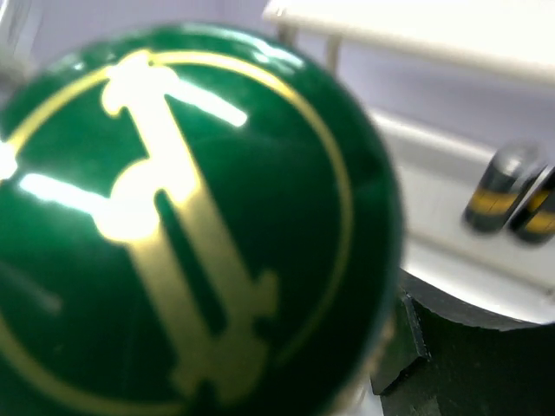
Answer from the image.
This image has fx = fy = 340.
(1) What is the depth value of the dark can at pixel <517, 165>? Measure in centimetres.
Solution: 41.1 cm
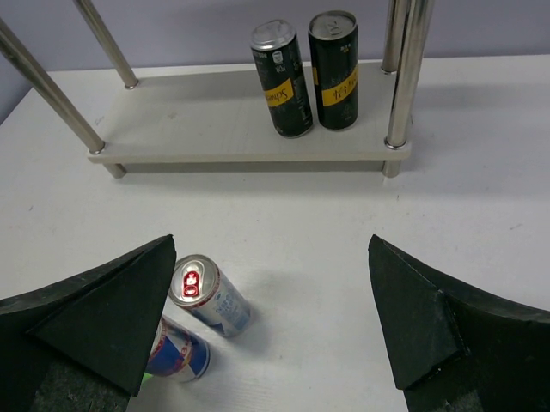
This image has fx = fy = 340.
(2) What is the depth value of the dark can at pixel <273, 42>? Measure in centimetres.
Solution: 37.3 cm
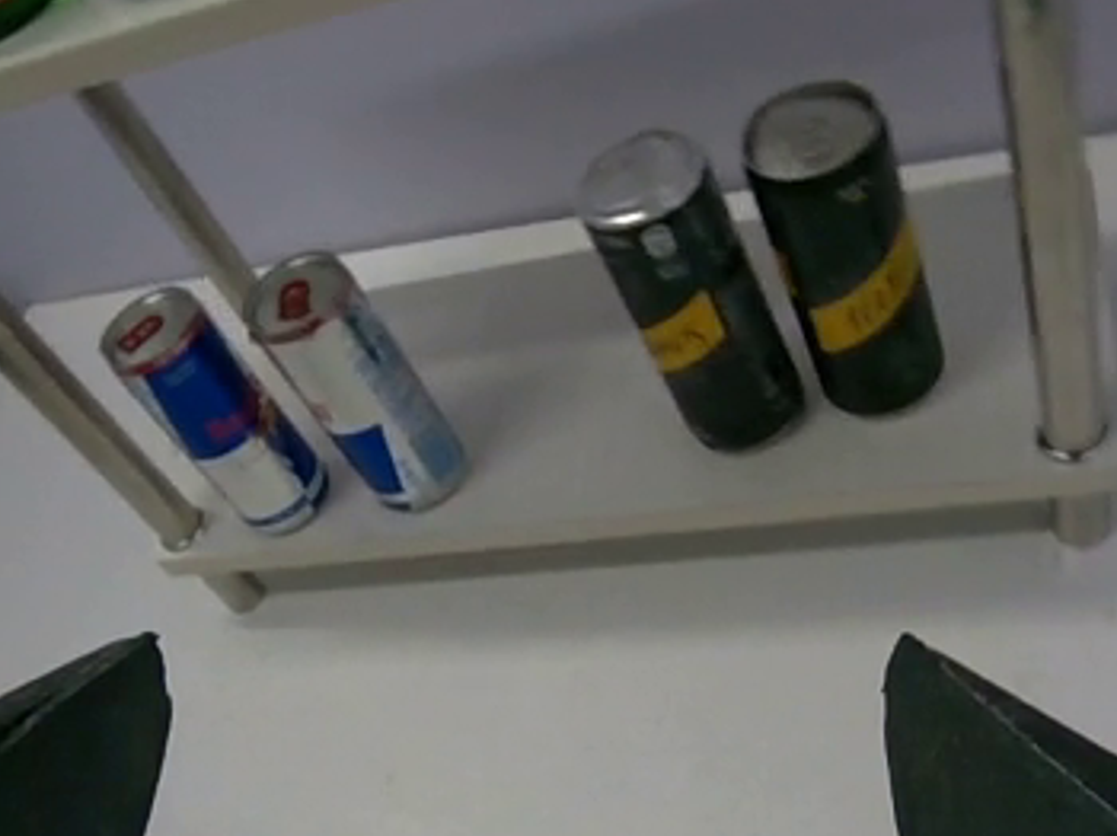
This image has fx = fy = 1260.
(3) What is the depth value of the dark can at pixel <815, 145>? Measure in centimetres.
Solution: 46.7 cm
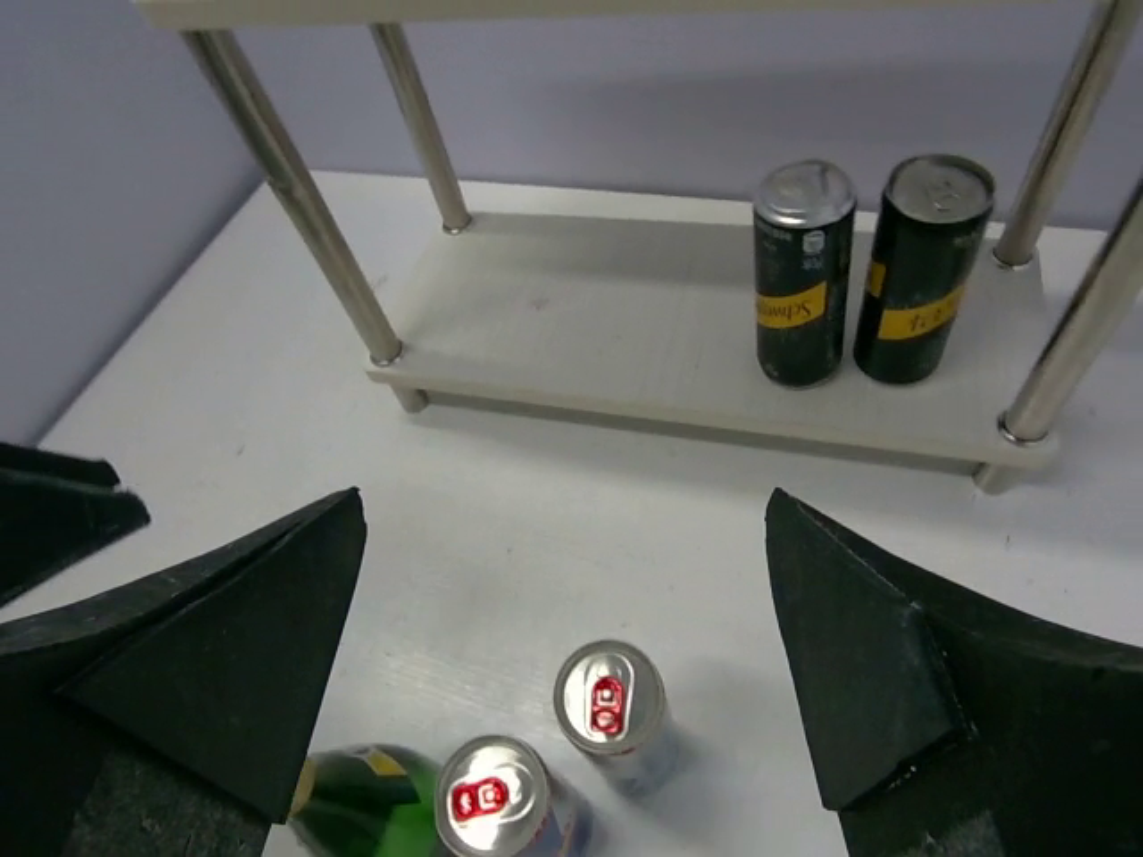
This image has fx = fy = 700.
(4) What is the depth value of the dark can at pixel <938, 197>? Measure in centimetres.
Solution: 36.5 cm
